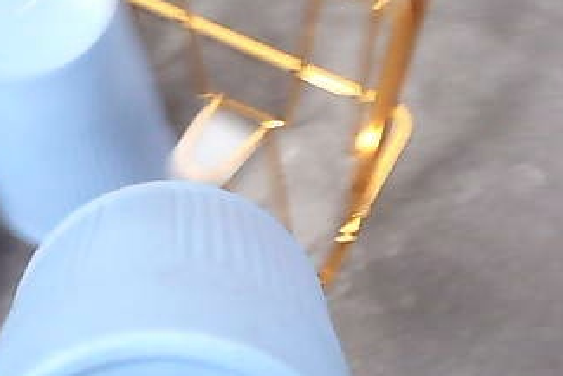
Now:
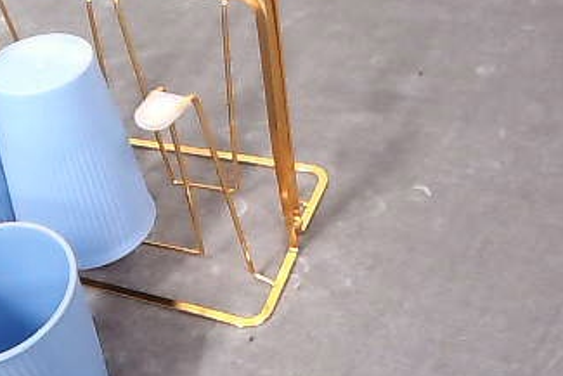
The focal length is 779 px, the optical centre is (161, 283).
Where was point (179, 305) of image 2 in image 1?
hidden
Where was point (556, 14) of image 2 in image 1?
out of view
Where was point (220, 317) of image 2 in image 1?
hidden
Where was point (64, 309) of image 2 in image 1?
out of view
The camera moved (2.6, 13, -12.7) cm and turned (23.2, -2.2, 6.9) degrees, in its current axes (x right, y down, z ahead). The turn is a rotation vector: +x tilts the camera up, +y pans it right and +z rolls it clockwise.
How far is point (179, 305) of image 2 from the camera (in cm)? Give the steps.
In image 1: hidden, so can't triangulate
Estimated depth ≈ 45.8 cm
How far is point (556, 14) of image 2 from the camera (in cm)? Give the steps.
In image 1: out of view, so can't triangulate
Estimated depth ≈ 54.1 cm
